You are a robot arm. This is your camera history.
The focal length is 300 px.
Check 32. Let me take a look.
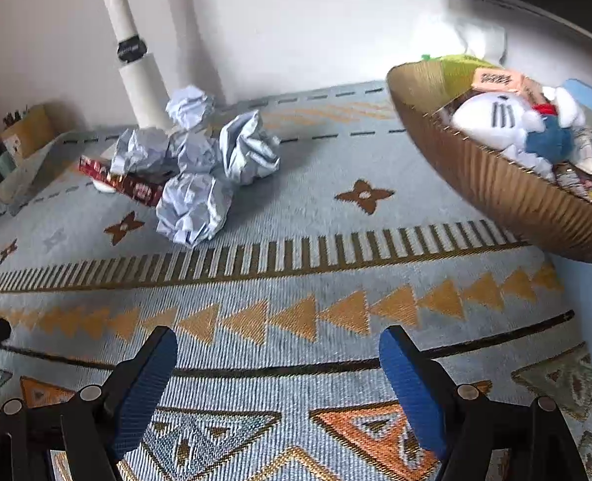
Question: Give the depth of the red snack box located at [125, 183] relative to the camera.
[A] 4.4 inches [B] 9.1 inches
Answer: [B] 9.1 inches

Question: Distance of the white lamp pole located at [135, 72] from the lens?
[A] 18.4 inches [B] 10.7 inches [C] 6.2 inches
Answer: [B] 10.7 inches

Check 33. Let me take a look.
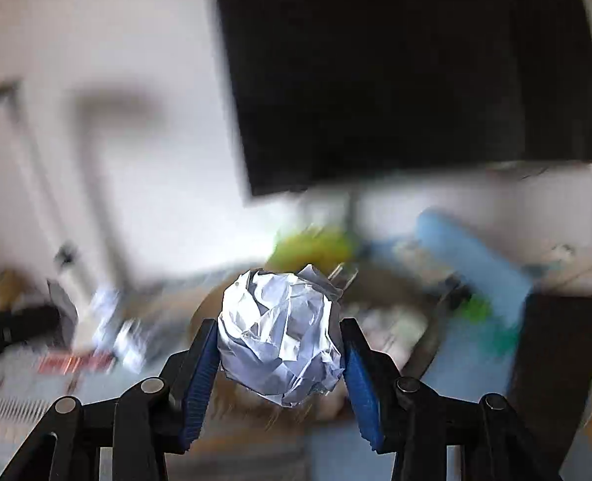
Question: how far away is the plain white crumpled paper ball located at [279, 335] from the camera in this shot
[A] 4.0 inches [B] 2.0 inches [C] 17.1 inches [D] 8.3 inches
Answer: [A] 4.0 inches

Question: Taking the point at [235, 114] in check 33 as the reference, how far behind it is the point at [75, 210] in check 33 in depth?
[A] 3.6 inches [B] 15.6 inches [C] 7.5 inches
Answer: [A] 3.6 inches

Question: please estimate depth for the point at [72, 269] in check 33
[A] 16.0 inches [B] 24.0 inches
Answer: [A] 16.0 inches

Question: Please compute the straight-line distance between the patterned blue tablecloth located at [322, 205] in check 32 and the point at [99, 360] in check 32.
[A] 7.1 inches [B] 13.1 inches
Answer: [A] 7.1 inches

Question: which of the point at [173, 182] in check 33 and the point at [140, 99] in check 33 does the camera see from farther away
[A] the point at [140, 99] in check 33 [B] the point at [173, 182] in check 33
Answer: [B] the point at [173, 182] in check 33

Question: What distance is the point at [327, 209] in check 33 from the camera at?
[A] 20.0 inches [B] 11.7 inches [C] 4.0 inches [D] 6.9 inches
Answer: [A] 20.0 inches

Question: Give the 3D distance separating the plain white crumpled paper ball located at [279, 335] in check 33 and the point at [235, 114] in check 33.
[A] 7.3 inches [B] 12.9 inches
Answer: [B] 12.9 inches

